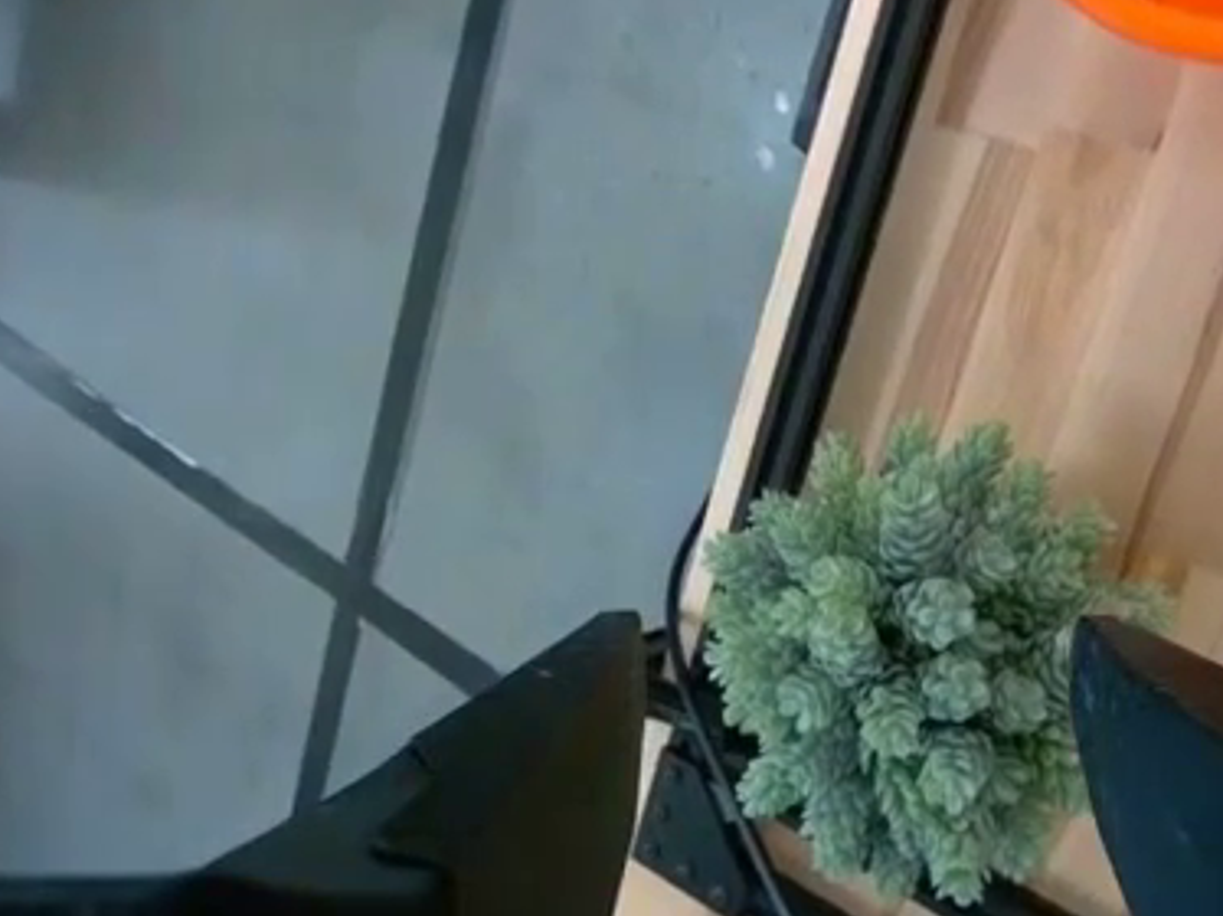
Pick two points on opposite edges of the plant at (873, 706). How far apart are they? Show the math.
Physical span: about 13.9 cm
Edge pixels: (773, 819), (1055, 504)
Apparent span = sqrt((1055 - 773)^2 + (819 - 504)^2) = 423 px
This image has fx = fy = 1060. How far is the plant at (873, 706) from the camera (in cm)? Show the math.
Depth = focal length * physical span / apparent span = 1060 * 13.9 / 423 = 34.8 cm
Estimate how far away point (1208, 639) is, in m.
0.390
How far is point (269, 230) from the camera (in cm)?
192.2
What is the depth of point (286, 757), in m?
2.043
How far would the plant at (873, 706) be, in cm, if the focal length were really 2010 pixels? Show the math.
Depth = focal length * physical span / apparent span = 2010 * 13.9 / 423 = 66.0 cm
